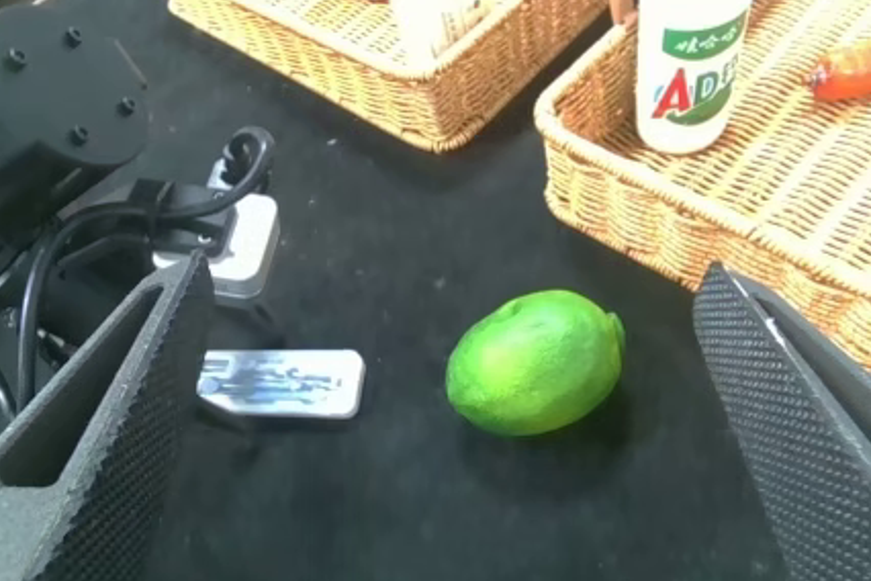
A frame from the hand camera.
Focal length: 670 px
Say the depth of the lime at column 534, row 365. Answer in cm. Answer in JSON. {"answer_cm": 28.7}
Wider than 4 cm? I mean the lime at column 534, row 365. Answer in JSON. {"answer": true}
